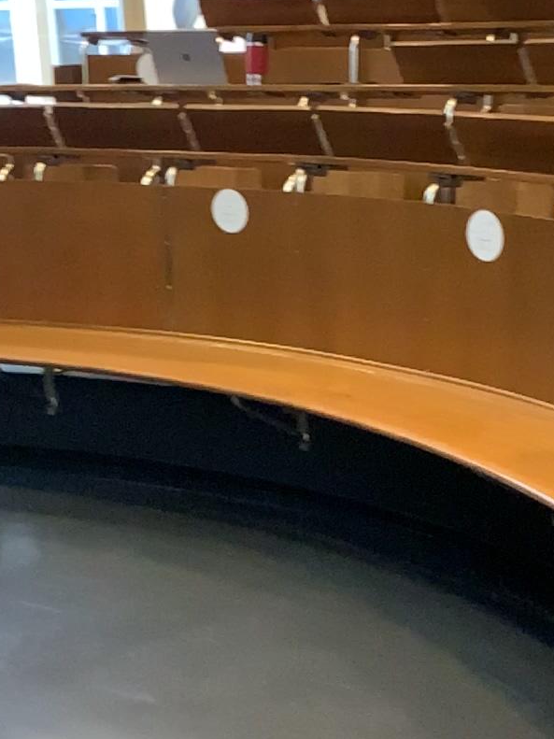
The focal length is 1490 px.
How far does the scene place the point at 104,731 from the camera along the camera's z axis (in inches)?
132

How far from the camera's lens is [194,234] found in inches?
195

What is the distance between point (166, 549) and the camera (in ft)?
14.6

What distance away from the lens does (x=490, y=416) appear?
12.5ft

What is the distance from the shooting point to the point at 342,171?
4.54m

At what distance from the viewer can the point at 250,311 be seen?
484 cm
